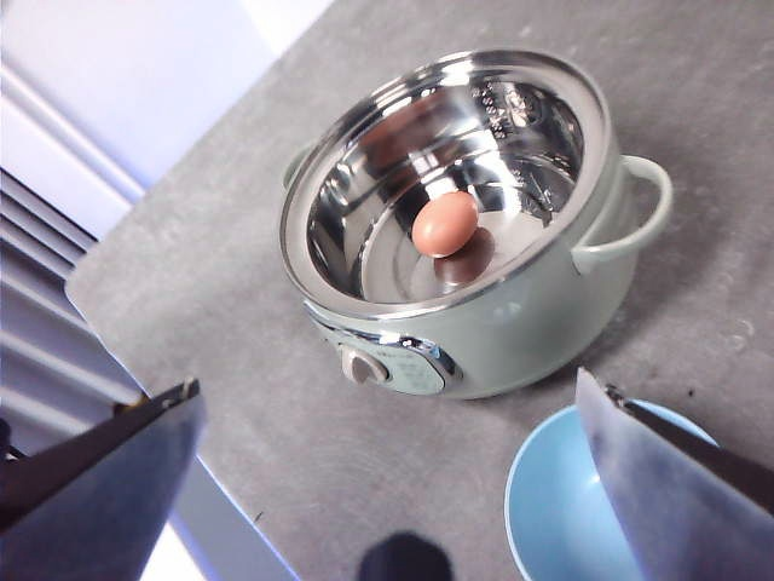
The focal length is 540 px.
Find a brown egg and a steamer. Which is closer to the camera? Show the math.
Brown egg: pixel (446, 223), depth ≈ 40.4 cm
Steamer: pixel (484, 328), depth ≈ 30.9 cm
Comparison: 30.9 < 40.4
Answer: steamer
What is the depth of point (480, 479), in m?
0.377
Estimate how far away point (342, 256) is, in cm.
41.9
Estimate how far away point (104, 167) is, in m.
1.359
